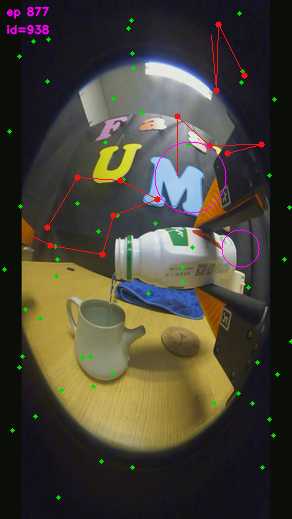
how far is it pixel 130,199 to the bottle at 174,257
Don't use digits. Fifty-four centimetres
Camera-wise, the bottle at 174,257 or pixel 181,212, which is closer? The bottle at 174,257
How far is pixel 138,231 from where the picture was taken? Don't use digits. Fifty-six centimetres
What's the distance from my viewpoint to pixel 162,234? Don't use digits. Ten centimetres
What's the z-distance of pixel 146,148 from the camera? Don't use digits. Forty-nine centimetres
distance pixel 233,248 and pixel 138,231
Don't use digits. Forty-nine centimetres
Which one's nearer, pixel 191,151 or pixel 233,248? Pixel 233,248
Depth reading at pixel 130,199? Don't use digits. Fifty-three centimetres
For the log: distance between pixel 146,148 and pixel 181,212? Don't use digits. Forty centimetres
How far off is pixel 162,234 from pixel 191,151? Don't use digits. Seventy-one centimetres
